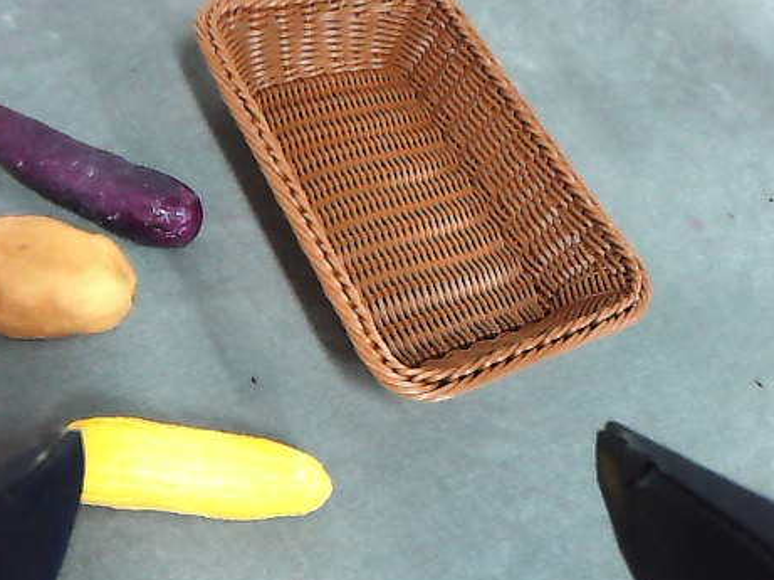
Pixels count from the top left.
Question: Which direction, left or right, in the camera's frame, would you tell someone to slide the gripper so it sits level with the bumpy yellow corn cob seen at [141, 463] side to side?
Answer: left

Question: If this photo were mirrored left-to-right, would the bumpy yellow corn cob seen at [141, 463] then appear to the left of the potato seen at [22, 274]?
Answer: yes

